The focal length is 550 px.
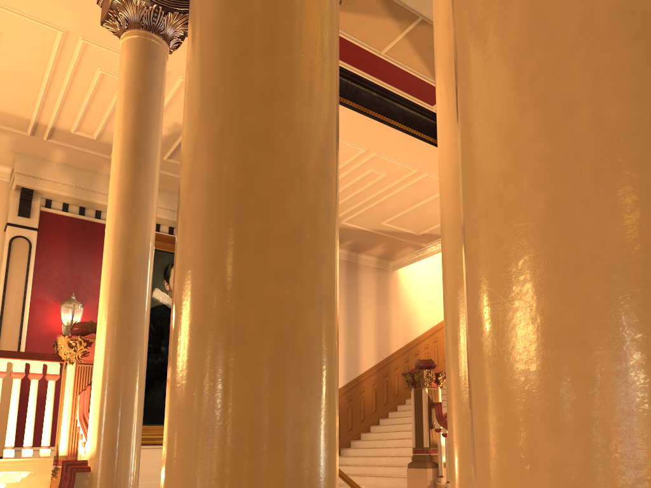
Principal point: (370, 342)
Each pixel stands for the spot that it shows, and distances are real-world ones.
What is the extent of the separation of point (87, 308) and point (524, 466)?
9.11 m

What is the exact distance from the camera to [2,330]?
757 centimetres

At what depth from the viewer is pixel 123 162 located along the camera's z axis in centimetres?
415

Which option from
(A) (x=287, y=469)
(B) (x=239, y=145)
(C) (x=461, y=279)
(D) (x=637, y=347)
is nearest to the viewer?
(D) (x=637, y=347)

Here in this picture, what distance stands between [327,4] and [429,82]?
552 centimetres

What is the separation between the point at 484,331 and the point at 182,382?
0.72 meters

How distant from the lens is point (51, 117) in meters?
6.98

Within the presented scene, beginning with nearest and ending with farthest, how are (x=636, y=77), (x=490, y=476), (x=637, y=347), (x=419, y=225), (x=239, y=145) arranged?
(x=637, y=347) → (x=636, y=77) → (x=490, y=476) → (x=239, y=145) → (x=419, y=225)

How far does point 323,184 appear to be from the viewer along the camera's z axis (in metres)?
1.16

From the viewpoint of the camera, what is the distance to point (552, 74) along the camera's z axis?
1.44 ft

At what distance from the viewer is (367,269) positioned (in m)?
12.3

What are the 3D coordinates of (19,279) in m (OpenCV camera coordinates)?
(-4.94, -0.88, 7.78)

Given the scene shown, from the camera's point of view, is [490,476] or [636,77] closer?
[636,77]

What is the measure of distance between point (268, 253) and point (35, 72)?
685 cm

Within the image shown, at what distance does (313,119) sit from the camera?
3.80 feet

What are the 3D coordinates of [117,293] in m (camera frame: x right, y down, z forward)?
(-1.81, -0.35, 3.95)

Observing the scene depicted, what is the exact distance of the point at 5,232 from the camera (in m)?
8.01

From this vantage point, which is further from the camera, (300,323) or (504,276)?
(300,323)

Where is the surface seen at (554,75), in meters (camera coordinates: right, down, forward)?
(0.14, -0.21, 0.44)

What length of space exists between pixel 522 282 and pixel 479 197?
0.11 m

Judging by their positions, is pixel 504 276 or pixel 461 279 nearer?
pixel 504 276

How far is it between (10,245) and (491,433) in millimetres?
9050

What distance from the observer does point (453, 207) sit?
1692 millimetres
